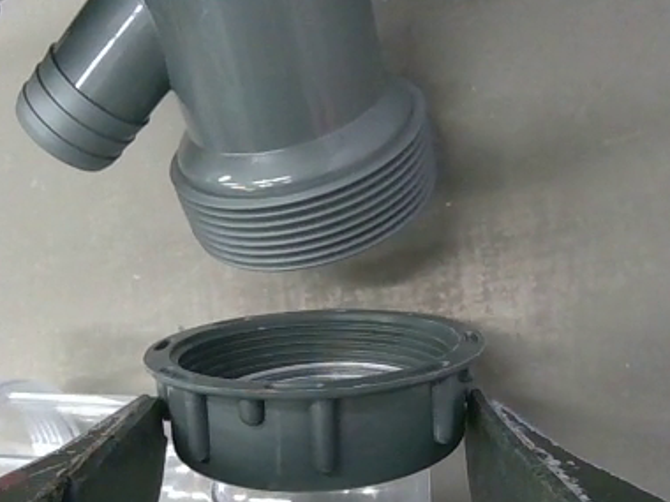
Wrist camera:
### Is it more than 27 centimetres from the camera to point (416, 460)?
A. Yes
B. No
B. No

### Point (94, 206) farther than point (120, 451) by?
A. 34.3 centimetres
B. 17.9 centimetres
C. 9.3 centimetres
C. 9.3 centimetres

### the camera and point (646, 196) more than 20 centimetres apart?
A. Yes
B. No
B. No

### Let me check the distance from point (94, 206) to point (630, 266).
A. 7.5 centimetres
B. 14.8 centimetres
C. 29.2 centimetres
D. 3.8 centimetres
B. 14.8 centimetres

